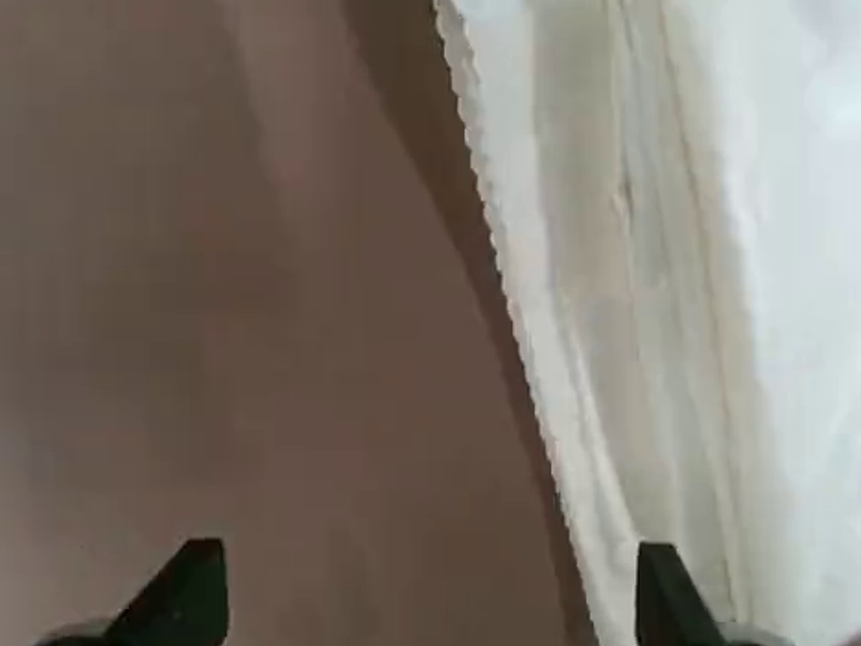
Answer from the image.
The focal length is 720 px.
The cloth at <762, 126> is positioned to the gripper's right.
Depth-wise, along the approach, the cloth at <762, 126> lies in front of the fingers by 47 mm.
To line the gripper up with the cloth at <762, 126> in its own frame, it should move 84 mm to the right and 98 mm up.
